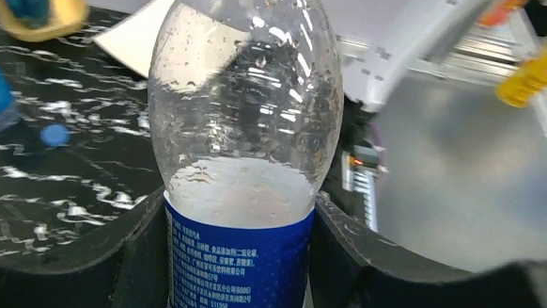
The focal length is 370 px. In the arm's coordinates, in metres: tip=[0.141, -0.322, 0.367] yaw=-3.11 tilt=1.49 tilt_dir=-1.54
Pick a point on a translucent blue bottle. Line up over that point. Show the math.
Translucent blue bottle: at (244, 81)
Where the gripper would land: (242, 196)
Gap right in the image: about -0.008 m
Gap up in the image: about -0.005 m (measured parallel to the ground, though from here the point appears above the landing spot)
Image right, in the arm's axes = (cos(yaw), sin(yaw)) = (cos(-3.11), sin(-3.11)) = (-1.000, -0.032)
Image up, in the arm's axes = (-sin(yaw), cos(yaw)) = (0.032, -1.000)
Move = gap right * image right + gap up * image up = -0.008 * (-1.000, -0.032) + (-0.005) * (0.032, -1.000) = (0.008, 0.005) m
New position = tip + move = (0.141, -0.322) + (0.008, 0.005) = (0.149, -0.317) m
Length of the move = sqrt(0.008^2 + 0.005^2) = 0.009 m
Lined up already (within 0.02 m)? 0.009 < 0.02, so yes
